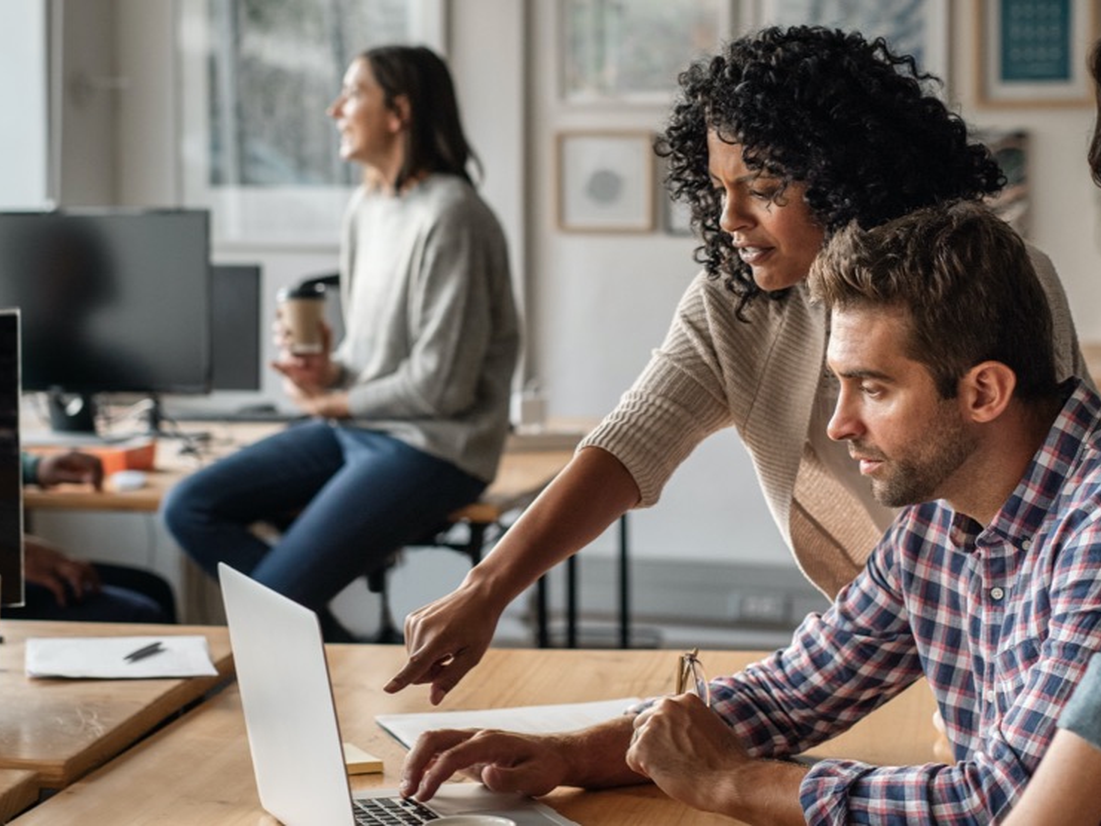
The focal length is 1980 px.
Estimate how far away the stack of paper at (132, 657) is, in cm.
203.3
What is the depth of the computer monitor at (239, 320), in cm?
461.3
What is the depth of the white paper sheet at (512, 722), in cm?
181.7
